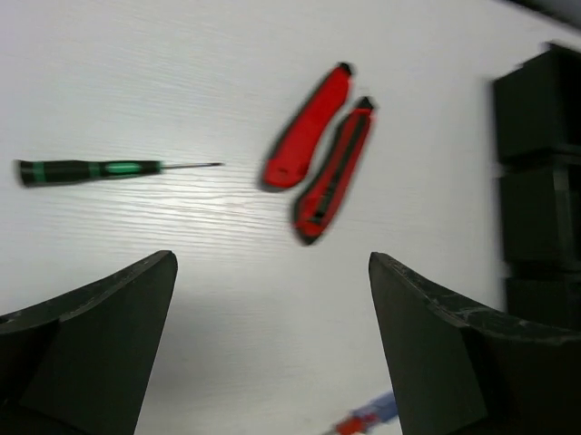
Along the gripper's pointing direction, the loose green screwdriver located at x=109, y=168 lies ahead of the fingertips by 11.7 cm.
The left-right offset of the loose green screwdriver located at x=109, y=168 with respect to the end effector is 12.7 cm left.
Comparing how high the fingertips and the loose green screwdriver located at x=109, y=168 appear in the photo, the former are lower.
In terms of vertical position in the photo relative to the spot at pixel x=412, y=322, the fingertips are further up.
